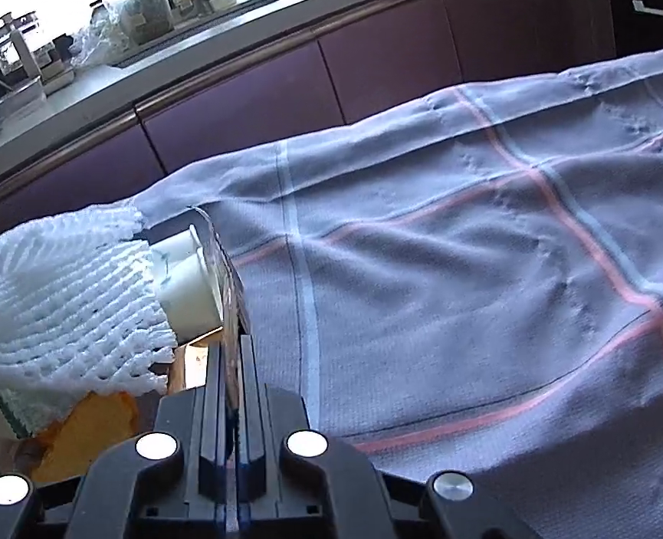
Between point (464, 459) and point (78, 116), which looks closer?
point (464, 459)

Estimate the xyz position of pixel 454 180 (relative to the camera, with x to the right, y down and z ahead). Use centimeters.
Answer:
(8.5, -5.8, 31.0)

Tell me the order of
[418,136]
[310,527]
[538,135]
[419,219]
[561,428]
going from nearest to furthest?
[310,527], [561,428], [419,219], [538,135], [418,136]

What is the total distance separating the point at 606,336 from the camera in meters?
0.184

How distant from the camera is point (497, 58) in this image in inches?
40.41

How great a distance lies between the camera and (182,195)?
376 millimetres

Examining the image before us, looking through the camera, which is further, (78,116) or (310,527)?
(78,116)

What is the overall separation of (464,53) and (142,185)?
2.477 ft

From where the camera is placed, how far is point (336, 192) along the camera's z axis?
340 mm

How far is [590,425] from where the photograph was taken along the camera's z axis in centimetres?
15.1

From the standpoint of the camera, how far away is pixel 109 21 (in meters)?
0.980

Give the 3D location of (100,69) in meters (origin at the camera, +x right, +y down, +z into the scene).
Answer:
(-0.504, -0.454, 0.895)

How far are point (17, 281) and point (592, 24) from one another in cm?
165.6

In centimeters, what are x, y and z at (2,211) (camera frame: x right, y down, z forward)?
(-49.8, -8.6, 58.8)

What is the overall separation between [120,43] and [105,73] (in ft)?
0.979

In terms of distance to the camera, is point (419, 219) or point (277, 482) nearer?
point (277, 482)

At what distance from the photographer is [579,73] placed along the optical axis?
0.362m

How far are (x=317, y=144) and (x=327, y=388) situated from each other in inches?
9.29

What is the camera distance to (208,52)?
0.669 meters

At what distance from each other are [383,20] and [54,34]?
0.909m

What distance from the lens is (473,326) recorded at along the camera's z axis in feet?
0.713

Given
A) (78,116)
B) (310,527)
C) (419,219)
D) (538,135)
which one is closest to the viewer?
(310,527)

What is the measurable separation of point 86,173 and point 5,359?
572 mm
